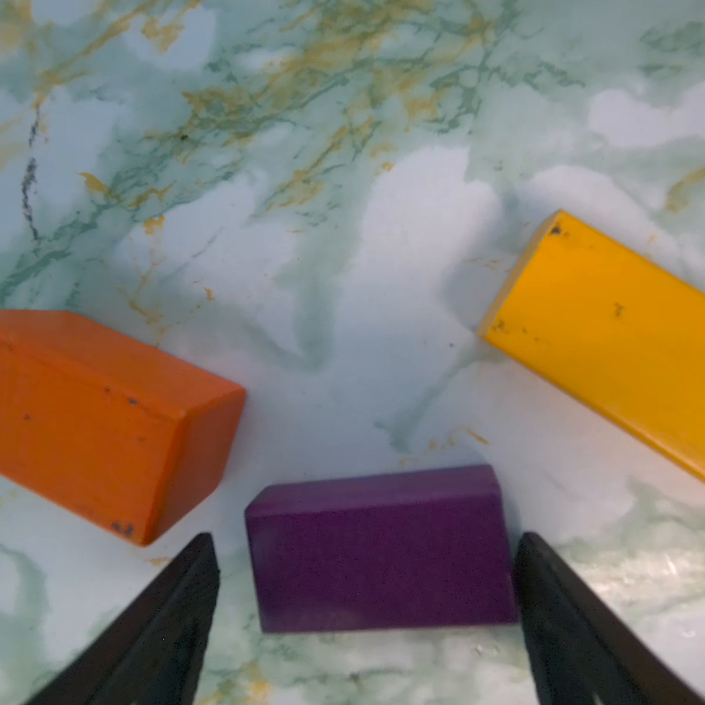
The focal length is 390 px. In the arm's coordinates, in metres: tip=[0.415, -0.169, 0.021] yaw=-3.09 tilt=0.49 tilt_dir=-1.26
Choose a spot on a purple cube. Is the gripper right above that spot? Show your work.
Purple cube: pixel (383, 551)
Spot straight below the gripper: (357, 553)
Offset right in the picture ≈ 0.007 m
Offset up in the picture ≈ 0.003 m
Picture right, in the arm's axes = (cos(yaw), sin(yaw)) = (cos(-3.09), sin(-3.09)) = (-0.999, -0.052)
Picture up, in the arm's axes = (-sin(yaw), cos(yaw)) = (0.052, -0.999)
Move = offset right × picture right + offset up × picture up = 0.007 × (-0.999, -0.052) + 0.003 × (0.052, -0.999) = (-0.007, -0.003) m
Goal = tip + move = (0.415, -0.169) + (-0.007, -0.003) = (0.408, -0.172) m
Length of the move = √((-0.007)² + (-0.003)²) = 0.008 m
Lined up (within 0.02 m)? 0.008 < 0.02, so yes
